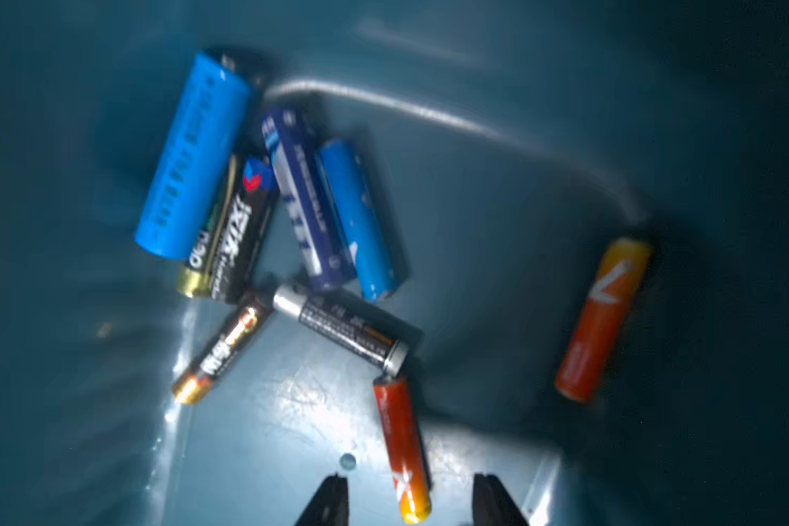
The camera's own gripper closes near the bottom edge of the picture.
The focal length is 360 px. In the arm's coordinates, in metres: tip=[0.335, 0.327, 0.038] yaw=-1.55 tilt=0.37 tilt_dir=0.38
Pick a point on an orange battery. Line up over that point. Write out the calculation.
Orange battery: pixel (625, 261)
Spot straight below the gripper: (414, 468)
Error right in the picture ≈ 0.054 m
Error up in the picture ≈ 0.059 m
Picture right, in the arm's axes = (cos(yaw), sin(yaw)) = (cos(-1.55), sin(-1.55)) = (0.021, -1.000)
Picture up, in the arm's axes = (-sin(yaw), cos(yaw)) = (1.000, 0.021)
Move = error right × picture right + error up × picture up = 0.054 × (0.021, -1.000) + 0.059 × (1.000, 0.021) = (0.060, -0.053) m
New position = tip + move = (0.335, 0.327) + (0.060, -0.053) = (0.395, 0.274) m
Distance to move = √(0.060² + (-0.053)²) = 0.080 m
Lined up before the move (within 0.02 m)? 0.080 ≥ 0.02, so no
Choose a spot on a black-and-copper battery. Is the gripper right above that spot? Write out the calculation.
Black-and-copper battery: pixel (247, 319)
Spot straight below the gripper: (414, 468)
Error right in the picture ≈ -0.052 m
Error up in the picture ≈ 0.042 m
Picture right, in the arm's axes = (cos(yaw), sin(yaw)) = (cos(-1.55), sin(-1.55)) = (0.021, -1.000)
Picture up, in the arm's axes = (-sin(yaw), cos(yaw)) = (1.000, 0.021)
Move = error right × picture right + error up × picture up = -0.052 × (0.021, -1.000) + 0.042 × (1.000, 0.021) = (0.041, 0.053) m
New position = tip + move = (0.335, 0.327) + (0.041, 0.053) = (0.376, 0.380) m
Distance to move = √(0.041² + 0.053²) = 0.067 m
Lined up (within 0.02 m)? 0.067 ≥ 0.02, so no
